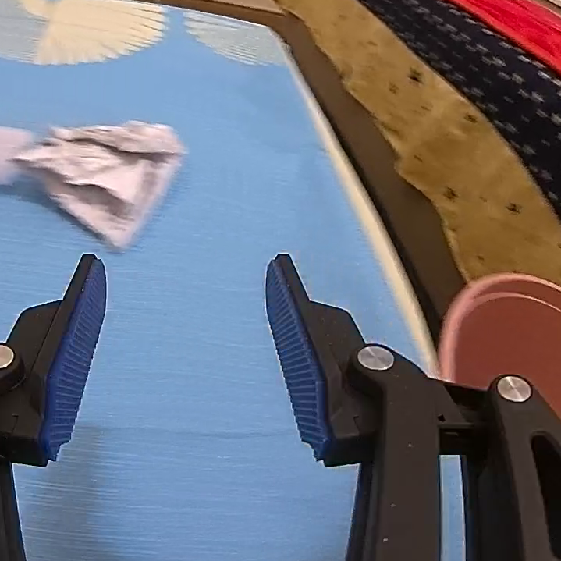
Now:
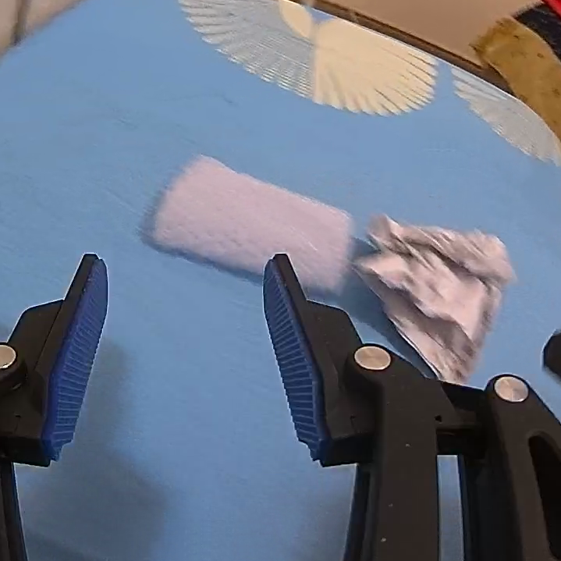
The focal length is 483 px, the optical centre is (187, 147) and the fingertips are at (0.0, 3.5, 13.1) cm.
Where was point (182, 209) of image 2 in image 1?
out of view
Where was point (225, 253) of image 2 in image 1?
out of view
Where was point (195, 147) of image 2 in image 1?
out of view
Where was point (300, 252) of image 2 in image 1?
out of view
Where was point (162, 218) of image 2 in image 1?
out of view
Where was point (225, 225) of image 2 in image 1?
out of view
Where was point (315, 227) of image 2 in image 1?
out of view
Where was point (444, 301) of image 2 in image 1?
[91, 174]
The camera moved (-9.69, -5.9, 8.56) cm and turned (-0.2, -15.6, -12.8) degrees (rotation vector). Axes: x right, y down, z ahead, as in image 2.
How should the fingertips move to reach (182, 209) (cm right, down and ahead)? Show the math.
Same point in image 1: out of view, so can't triangulate
Estimated depth ≈ 21.6 cm
Right of the camera = (x - centre x) × depth / focal length = (182 - 187) × 21.6 / 483 = -0.2 cm
Down from the camera = (y - centre y) × depth / focal length = (209 - 147) × 21.6 / 483 = 2.8 cm
Offset = (right, down, depth) - fingertips = (-0.2, 2.8, 21.6) - (0.0, 3.5, 13.1) = (-0.2, -0.7, 8.5) cm
If I closed now, would that point be between the fingertips? no
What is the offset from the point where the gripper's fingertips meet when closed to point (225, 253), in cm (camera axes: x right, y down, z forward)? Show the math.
Same point in image 1: out of view, so can't triangulate
Estimated depth ≈ 20.6 cm
Right of the camera = (x - centre x) × depth / focal length = (225 - 187) × 20.6 / 483 = 1.6 cm
Down from the camera = (y - centre y) × depth / focal length = (253 - 147) × 20.6 / 483 = 4.5 cm
Offset = (right, down, depth) - fingertips = (1.6, 4.5, 20.6) - (0.0, 3.5, 13.1) = (1.6, 1.0, 7.5) cm
If I closed now, would that point be between the fingertips? no
